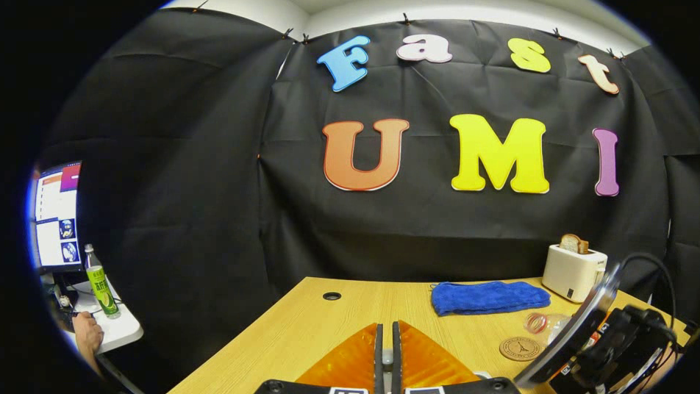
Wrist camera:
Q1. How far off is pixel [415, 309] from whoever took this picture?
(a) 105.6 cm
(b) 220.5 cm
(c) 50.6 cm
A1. c

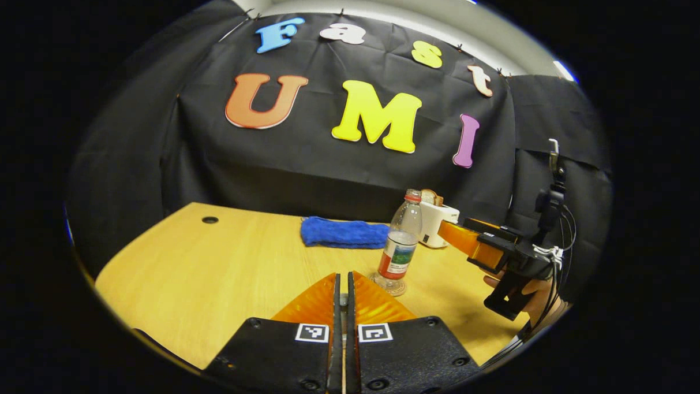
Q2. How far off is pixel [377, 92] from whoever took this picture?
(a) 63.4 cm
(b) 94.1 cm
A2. a

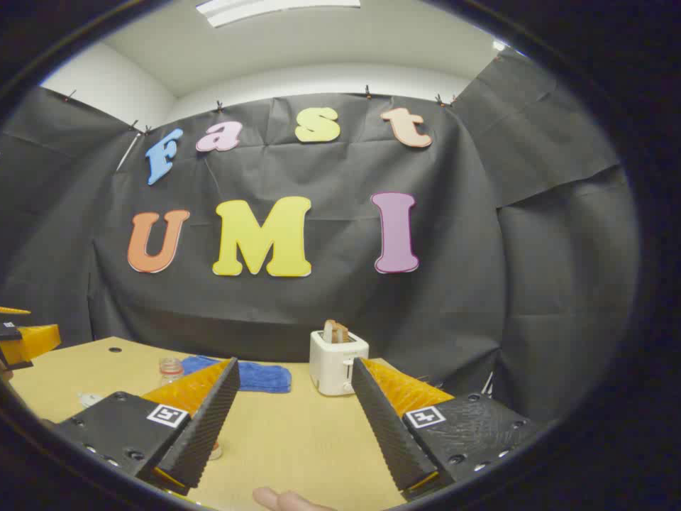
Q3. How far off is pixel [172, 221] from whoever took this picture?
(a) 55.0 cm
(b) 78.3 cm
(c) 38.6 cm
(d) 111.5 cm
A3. b

